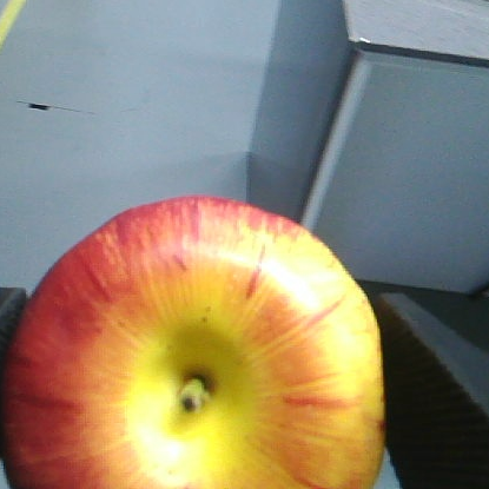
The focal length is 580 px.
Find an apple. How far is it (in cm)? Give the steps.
Location: (196, 348)
Edge pixels: (12, 342), (378, 342)
Span in the image = 378 − 12 = 366 px
Real span ≈ 6.5 cm
Distance from the camera = focal length × real span ÷ span in the image = 580 × 6.5 ÷ 366 = 10.3 cm
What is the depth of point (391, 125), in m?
0.90
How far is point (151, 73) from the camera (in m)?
2.17
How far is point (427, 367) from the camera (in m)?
0.10
